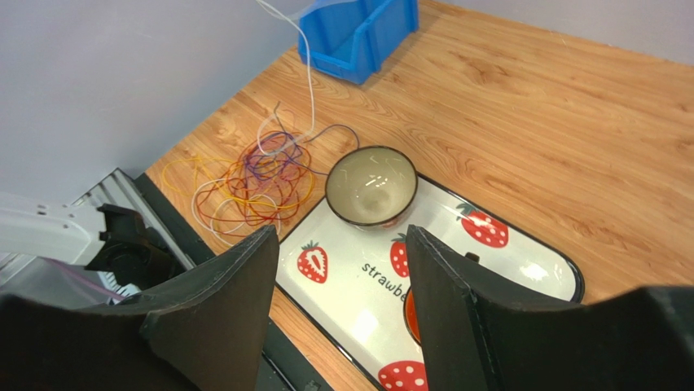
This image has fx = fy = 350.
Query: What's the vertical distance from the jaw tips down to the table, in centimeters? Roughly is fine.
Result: 34
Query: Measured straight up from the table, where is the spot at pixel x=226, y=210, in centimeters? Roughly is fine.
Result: 0
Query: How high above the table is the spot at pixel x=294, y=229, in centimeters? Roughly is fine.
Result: 2
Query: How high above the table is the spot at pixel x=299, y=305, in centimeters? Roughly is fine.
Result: 2
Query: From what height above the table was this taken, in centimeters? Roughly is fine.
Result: 47
